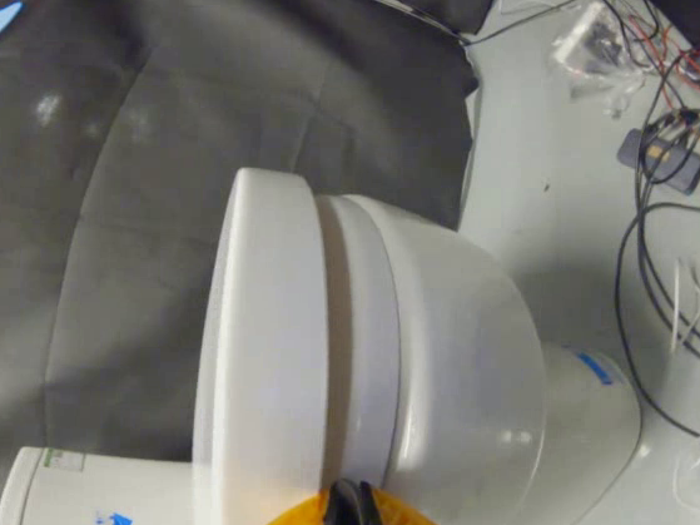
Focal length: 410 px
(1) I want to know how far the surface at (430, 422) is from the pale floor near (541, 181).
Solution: 578 mm
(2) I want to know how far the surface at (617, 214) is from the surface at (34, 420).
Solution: 990 mm
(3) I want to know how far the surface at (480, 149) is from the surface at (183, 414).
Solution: 794 mm
